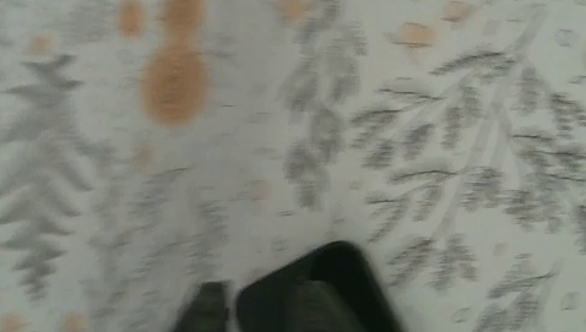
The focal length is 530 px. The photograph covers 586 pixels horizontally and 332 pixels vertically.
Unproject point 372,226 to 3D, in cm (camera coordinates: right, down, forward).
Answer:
(3.3, 2.5, 22.9)

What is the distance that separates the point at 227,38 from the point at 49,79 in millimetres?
138

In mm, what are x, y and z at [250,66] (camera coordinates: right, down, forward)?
(-21, -49, 260)

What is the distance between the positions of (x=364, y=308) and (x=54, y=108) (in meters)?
0.227

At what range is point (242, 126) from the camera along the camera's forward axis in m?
0.261

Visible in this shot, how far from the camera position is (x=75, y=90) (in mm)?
316

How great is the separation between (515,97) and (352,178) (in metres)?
0.072

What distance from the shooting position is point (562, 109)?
0.199 metres

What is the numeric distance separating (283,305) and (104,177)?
134 mm

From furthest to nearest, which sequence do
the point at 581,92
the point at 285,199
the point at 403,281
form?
the point at 285,199
the point at 403,281
the point at 581,92

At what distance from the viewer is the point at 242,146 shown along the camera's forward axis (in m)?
0.260

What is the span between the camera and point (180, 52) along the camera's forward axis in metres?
0.280

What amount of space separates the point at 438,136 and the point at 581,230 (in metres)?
0.059

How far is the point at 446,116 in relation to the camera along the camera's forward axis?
0.713ft

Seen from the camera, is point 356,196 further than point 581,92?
Yes

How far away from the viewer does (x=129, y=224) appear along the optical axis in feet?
0.953

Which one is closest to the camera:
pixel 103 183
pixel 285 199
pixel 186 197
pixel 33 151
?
pixel 285 199

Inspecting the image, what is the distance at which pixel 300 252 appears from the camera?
24.4 cm

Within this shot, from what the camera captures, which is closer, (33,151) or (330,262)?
(330,262)

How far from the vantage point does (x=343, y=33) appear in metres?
0.238

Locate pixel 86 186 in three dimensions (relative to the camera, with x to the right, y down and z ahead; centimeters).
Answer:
(-12.2, 1.2, 30.7)

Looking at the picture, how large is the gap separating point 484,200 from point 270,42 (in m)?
0.120

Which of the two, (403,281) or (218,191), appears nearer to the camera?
(403,281)
